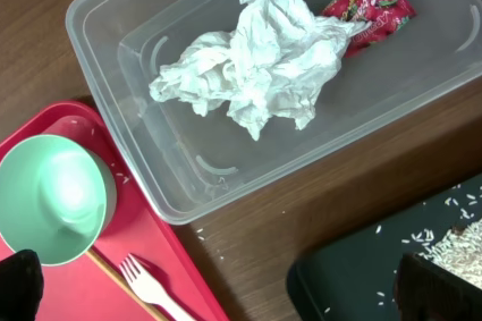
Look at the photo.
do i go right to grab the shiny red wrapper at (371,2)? Yes
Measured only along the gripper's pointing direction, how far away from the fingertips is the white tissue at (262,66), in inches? About 9.0 inches
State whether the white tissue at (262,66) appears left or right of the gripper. Right
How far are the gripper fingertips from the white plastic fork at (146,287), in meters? About 0.293 meters
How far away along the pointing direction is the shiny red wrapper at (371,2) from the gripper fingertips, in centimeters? About 25.4 centimeters
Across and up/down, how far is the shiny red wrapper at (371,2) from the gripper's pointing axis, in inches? 5.0 inches right / 1.7 inches up
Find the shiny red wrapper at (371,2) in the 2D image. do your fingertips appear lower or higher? Lower
